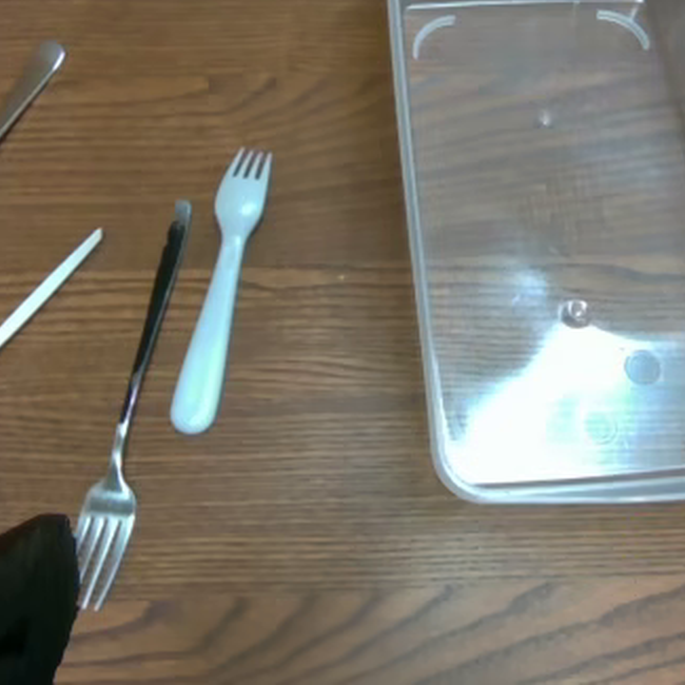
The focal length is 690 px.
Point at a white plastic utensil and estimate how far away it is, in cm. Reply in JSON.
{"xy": [239, 201], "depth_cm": 36.3}
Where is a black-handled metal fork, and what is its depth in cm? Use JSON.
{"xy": [108, 504], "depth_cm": 31.5}
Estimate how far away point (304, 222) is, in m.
0.37
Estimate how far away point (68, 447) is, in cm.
32.4
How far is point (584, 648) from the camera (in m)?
0.30
